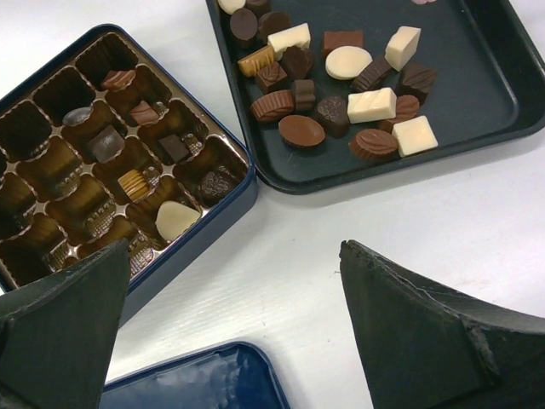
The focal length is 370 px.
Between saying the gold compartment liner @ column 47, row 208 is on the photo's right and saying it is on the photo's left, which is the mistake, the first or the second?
the first
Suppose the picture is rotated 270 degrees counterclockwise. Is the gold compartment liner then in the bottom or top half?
top
